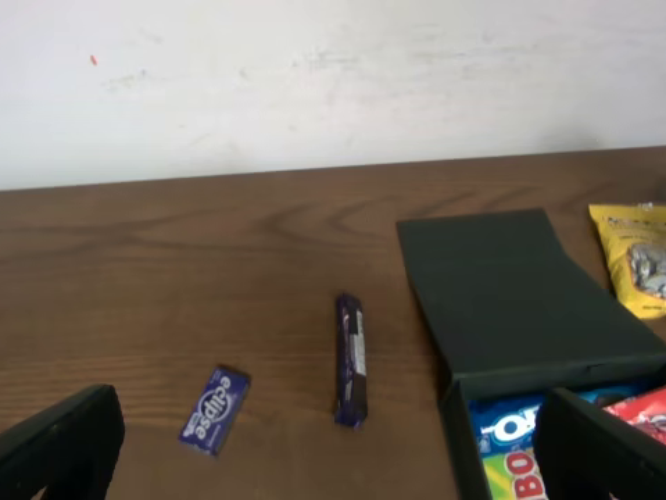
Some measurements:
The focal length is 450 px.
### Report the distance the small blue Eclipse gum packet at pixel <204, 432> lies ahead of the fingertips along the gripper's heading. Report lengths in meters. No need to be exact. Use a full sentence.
Moving straight along its axis, the tool tip reaches the level of the small blue Eclipse gum packet at pixel <204, 432> after 0.23 meters.

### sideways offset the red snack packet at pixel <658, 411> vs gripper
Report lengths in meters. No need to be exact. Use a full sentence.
To line the gripper up with the red snack packet at pixel <658, 411>, it needs to move 0.28 meters to the right.

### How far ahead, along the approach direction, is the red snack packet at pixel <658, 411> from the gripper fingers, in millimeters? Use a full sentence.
To be level with the red snack packet at pixel <658, 411>, the gripper must still advance 205 millimeters.

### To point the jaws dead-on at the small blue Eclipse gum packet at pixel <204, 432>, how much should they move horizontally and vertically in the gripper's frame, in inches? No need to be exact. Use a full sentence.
To line the gripper up with the small blue Eclipse gum packet at pixel <204, 432> in its own frame, it should move 4 inches to the left and 11 inches down.

